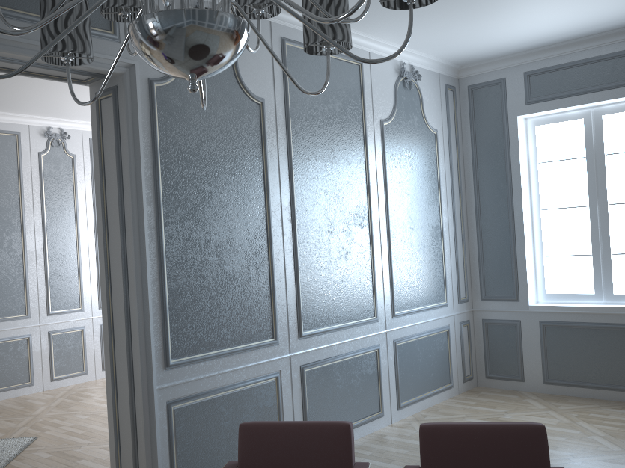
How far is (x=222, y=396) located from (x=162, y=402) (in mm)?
398

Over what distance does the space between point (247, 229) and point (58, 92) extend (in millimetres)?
2916

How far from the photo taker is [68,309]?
6.77 m

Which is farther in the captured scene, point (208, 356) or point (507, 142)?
point (507, 142)

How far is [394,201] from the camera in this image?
4899 mm

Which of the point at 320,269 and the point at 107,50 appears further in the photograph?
the point at 320,269

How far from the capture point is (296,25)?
4140 millimetres

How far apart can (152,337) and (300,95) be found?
1814 millimetres

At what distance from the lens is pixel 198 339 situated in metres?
3.41

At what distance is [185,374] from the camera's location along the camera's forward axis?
3336 mm

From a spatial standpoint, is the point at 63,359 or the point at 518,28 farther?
the point at 63,359

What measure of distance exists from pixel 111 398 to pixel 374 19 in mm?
2815

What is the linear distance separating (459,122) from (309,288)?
2453 millimetres

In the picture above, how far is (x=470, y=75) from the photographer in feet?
18.7

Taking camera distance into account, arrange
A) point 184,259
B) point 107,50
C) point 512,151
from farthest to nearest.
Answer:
point 512,151 → point 184,259 → point 107,50

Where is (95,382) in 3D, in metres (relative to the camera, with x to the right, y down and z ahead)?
(-2.26, 1.55, 6.84)

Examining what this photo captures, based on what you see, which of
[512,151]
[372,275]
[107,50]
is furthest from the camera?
[512,151]

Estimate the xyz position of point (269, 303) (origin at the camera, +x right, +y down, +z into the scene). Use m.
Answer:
(-0.25, 0.40, 3.83)

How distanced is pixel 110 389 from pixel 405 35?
308cm

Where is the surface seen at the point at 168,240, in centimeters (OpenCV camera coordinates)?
(-72, 3, 330)

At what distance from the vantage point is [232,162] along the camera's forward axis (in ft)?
12.0

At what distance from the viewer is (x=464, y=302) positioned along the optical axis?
564 cm

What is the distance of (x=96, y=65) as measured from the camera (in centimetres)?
305
